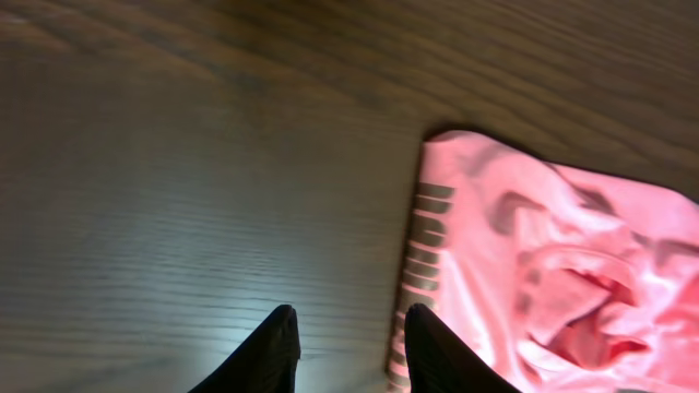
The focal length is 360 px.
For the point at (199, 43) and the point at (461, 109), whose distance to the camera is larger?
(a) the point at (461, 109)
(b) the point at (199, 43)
a
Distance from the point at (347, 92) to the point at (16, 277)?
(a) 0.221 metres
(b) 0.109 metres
a
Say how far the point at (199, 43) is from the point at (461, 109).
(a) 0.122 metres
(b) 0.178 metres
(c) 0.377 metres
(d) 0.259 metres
b
